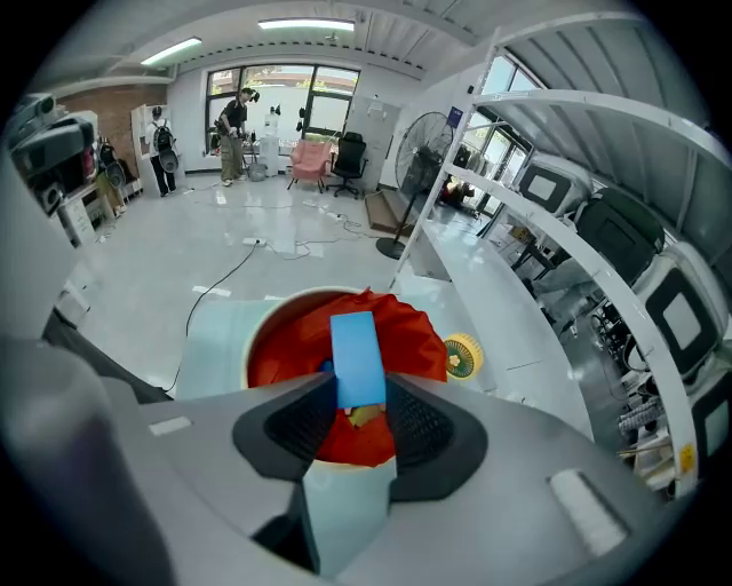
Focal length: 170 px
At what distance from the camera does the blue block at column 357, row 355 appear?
4.4 in
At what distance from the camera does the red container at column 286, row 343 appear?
6.8 in
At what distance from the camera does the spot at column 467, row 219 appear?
138.0 in
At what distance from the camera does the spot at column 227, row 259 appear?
49.8 in
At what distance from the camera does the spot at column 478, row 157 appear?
119.3 in
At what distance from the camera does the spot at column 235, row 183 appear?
95.7 in
